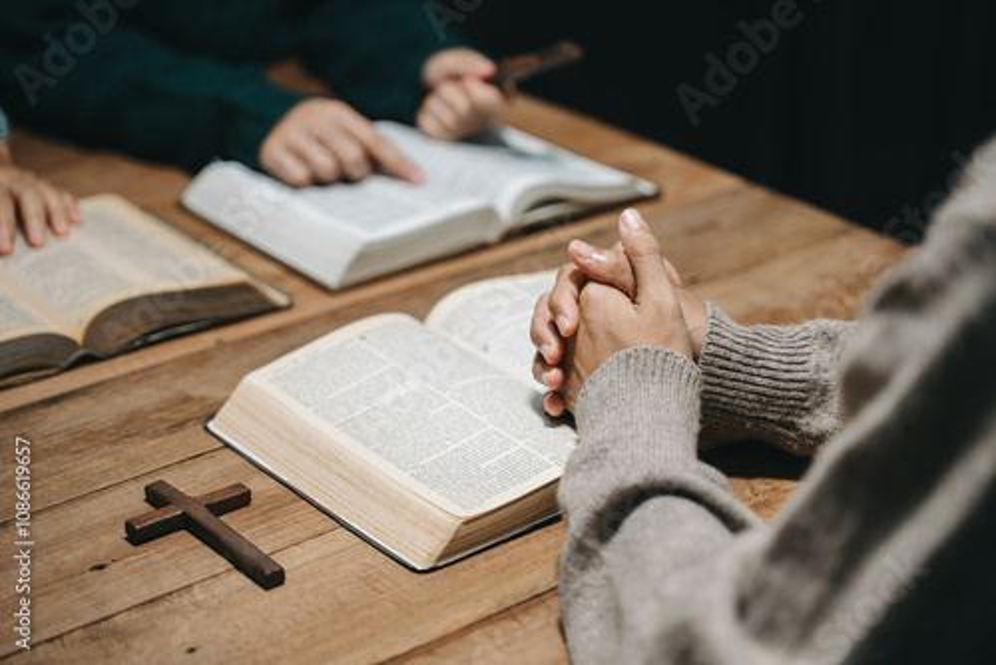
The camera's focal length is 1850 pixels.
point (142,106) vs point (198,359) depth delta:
0.25 m
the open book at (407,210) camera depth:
1.11 m
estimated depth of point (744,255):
1.09 m
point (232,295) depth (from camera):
1.03 m
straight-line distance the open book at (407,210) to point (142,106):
0.24 m
